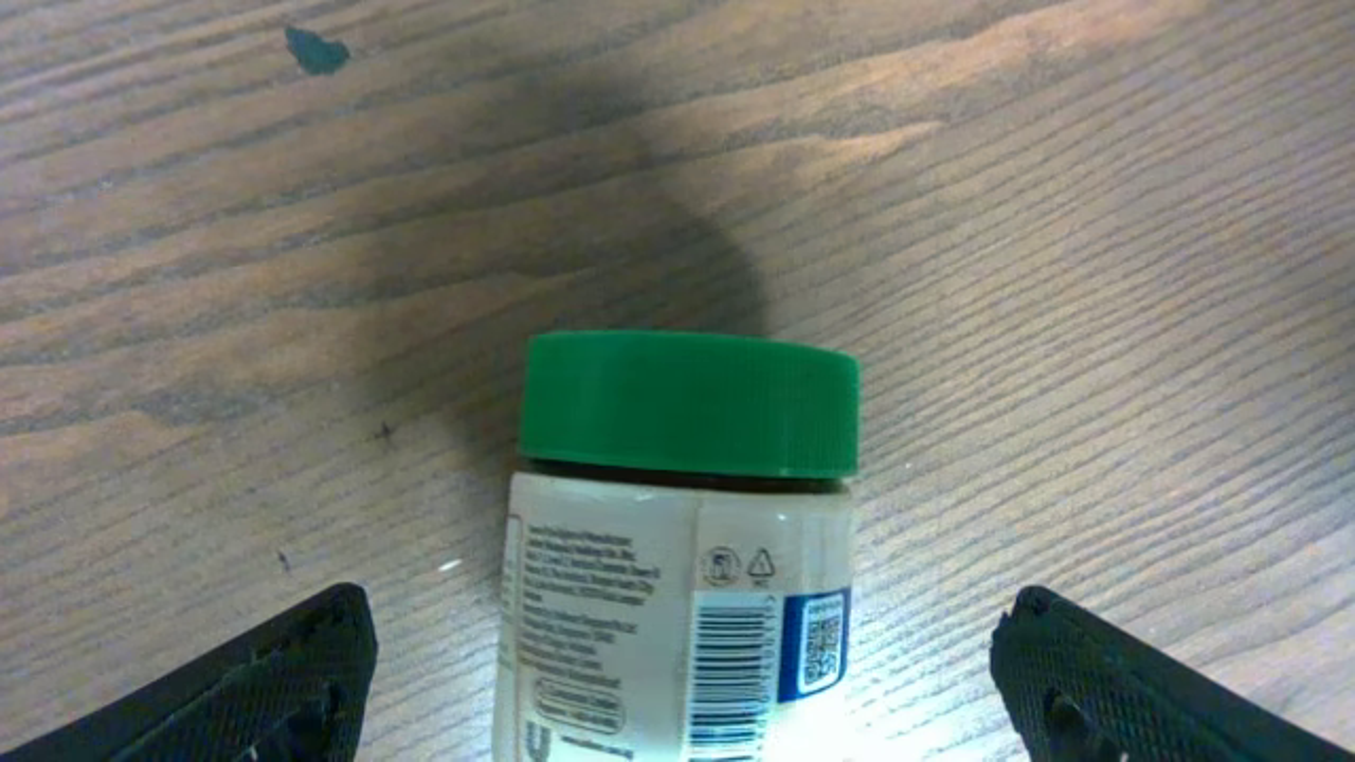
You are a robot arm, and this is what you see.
The estimate for the length of the green lid at pixel (693, 403) is 5.9 cm.
A grasp on the green lid at pixel (693, 403) requires a jaw opening of about 2.2 cm.
Looking through the camera, the green lid at pixel (693, 403) is about 10.7 cm away.
